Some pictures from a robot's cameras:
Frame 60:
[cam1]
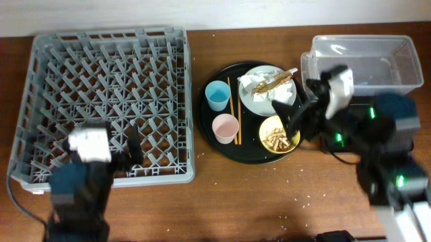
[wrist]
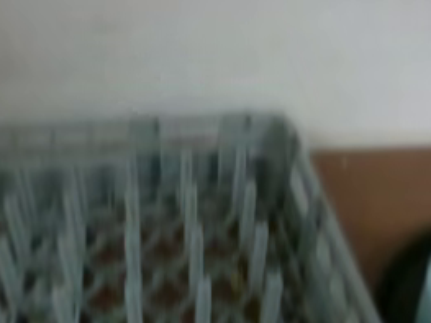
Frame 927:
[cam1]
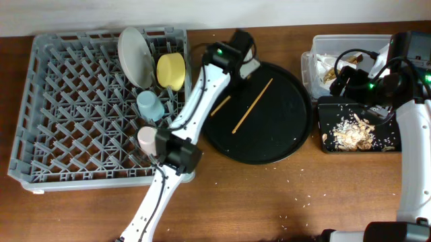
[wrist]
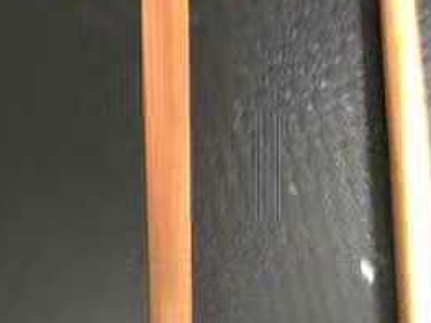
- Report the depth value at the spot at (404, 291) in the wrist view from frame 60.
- 496 mm
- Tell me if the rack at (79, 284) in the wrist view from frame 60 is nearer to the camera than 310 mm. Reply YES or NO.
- NO
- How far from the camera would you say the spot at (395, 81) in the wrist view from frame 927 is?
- 128 mm
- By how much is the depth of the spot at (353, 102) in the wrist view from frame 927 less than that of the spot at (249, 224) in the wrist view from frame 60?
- 369 mm
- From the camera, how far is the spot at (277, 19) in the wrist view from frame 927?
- 127 mm
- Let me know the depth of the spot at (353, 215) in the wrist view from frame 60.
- 590 mm
